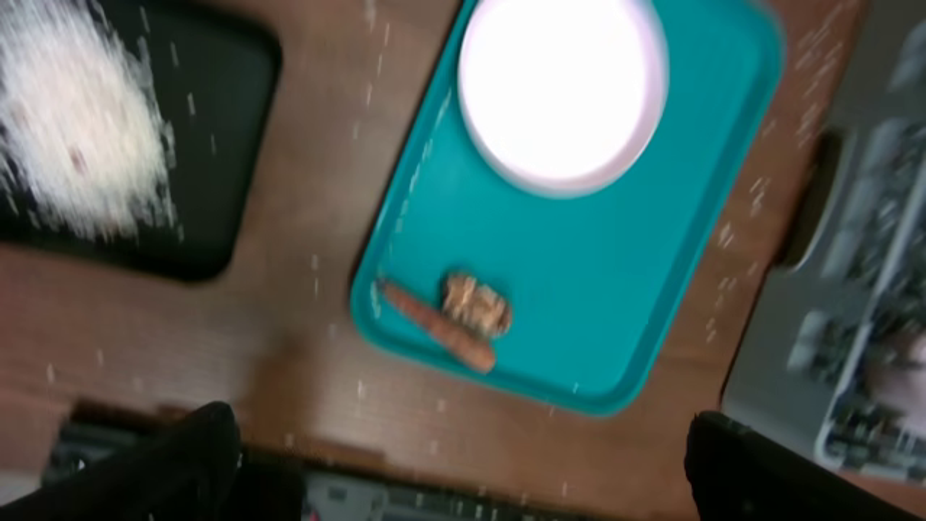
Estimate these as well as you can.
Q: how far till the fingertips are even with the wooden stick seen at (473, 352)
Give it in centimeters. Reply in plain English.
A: In the pointing direction, the distance still to close between the jaws and the wooden stick seen at (473, 352) is 25.2 centimeters.
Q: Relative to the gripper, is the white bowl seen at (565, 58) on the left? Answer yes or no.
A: no
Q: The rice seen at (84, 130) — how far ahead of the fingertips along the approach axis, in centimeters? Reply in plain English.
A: The fingertips would come level with the rice seen at (84, 130) after a forward move of 25.1 centimeters.
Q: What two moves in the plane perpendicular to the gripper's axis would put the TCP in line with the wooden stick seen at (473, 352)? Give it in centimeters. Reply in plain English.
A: The in-plane displacement from the gripper axis to the wooden stick seen at (473, 352) amounts to 0.8 centimeters to the right and 17.1 centimeters down.
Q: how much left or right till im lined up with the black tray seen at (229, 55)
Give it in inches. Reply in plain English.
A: Compared with the fingertips, the black tray seen at (229, 55) sits off to the side by 6.6 inches to the left.
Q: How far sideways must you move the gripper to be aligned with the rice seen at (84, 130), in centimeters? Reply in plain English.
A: Seen from the wrist camera, the rice seen at (84, 130) is offset from the fingertips by 25.8 centimeters to the left.
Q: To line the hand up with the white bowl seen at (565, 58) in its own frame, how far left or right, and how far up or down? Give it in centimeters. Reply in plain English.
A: The sideways and vertical offset from the gripper's axis to the white bowl seen at (565, 58) is 8.4 centimeters to the right and 5.2 centimeters up.
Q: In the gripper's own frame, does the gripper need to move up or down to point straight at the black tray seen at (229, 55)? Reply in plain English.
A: In the gripper's frame, pointing straight at the black tray seen at (229, 55) requires the gripper to move up.
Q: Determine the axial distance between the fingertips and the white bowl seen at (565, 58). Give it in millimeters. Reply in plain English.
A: The forward offset of the white bowl seen at (565, 58) from the gripper's fingertips along the tool axis is 360 millimeters.
